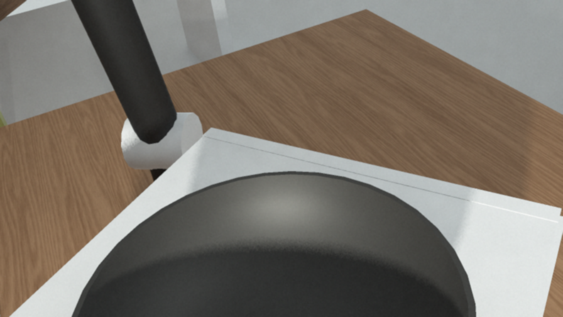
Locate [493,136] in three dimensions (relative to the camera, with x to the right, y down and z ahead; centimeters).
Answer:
(35.8, -3.8, 93.1)

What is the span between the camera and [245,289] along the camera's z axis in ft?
1.018

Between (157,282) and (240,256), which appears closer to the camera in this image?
(157,282)

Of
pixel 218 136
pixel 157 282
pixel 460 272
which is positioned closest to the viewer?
pixel 460 272

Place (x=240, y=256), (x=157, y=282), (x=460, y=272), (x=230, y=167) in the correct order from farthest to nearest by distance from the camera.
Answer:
1. (x=230, y=167)
2. (x=240, y=256)
3. (x=157, y=282)
4. (x=460, y=272)

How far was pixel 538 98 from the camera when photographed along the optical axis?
8.065 ft

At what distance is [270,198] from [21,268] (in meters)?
0.643

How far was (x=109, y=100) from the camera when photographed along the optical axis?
3.943 ft

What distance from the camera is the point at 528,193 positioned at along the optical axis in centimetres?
81.2

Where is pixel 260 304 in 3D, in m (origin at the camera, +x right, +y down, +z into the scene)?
(-0.012, 0.080, 0.303)

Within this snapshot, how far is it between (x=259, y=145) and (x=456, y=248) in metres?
0.173

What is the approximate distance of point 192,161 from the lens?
1.395ft

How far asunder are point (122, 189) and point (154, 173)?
23.6 cm

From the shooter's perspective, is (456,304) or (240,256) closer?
(456,304)

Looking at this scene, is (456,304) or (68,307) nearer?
(456,304)

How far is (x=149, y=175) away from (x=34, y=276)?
25.0cm

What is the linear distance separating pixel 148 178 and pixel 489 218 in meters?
0.715

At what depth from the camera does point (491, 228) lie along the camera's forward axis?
332mm

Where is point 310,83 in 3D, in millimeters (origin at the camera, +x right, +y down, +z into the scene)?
(60, -157, 1152)

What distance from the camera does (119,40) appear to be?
58.2cm

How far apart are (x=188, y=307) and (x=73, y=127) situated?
3.028ft

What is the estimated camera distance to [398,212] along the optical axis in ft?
0.928

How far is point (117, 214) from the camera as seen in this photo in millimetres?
889
